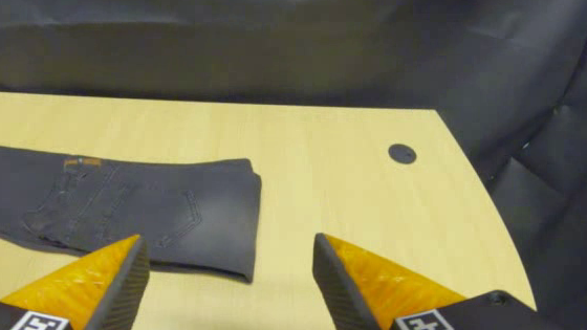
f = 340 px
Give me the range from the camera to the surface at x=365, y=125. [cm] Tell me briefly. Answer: Relative to the camera, the surface at x=365, y=125 sits at a depth of 65.0 cm.
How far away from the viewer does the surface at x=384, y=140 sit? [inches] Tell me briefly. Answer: In camera coordinates, the surface at x=384, y=140 has a depth of 24.4 in.
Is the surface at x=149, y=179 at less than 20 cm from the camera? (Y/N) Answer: N.
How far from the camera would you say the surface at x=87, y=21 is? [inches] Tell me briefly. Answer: Along the camera's viewing axis, the surface at x=87, y=21 is 18.9 in out.
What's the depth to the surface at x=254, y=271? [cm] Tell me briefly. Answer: The depth of the surface at x=254, y=271 is 40.4 cm.
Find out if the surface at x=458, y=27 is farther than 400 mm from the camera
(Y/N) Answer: Y.
